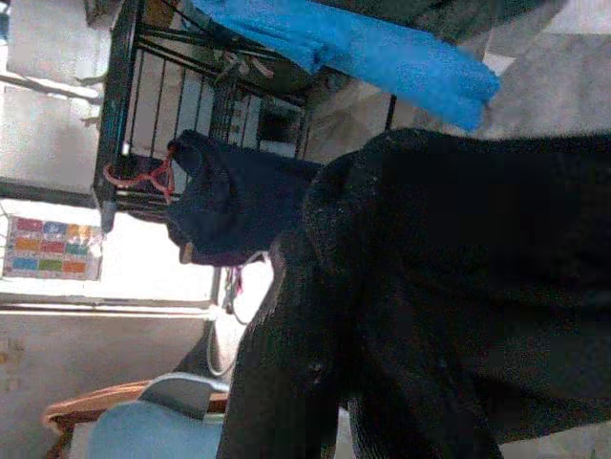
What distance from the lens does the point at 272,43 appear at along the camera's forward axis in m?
0.626

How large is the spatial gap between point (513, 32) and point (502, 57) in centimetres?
6.0

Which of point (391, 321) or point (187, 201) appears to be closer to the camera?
point (391, 321)

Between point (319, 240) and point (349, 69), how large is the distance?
0.711 metres

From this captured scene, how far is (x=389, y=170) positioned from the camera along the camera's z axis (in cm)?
7.9

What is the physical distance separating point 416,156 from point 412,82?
72.2 centimetres

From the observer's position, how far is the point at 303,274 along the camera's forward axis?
6.4cm

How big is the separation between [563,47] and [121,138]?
3.030ft

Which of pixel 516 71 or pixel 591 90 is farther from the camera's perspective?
pixel 516 71

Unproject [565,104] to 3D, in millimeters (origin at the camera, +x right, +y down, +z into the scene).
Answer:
(536, -259, 800)

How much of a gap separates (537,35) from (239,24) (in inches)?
27.50

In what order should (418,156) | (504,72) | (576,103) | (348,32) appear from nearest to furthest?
(418,156) < (348,32) < (576,103) < (504,72)

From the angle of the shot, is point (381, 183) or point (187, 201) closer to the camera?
point (381, 183)

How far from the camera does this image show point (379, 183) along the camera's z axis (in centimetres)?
7.5

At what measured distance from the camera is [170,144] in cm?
78.3

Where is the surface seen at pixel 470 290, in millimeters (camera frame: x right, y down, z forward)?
(43, 16, 104)

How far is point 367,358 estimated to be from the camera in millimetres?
60

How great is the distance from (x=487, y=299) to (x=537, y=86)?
95.4 centimetres

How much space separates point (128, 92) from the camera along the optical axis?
708mm

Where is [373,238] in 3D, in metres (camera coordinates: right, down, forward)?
(0.012, 0.002, 0.070)

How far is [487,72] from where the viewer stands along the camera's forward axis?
758 millimetres

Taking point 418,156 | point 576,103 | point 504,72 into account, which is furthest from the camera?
point 504,72

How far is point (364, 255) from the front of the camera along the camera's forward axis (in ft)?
0.218
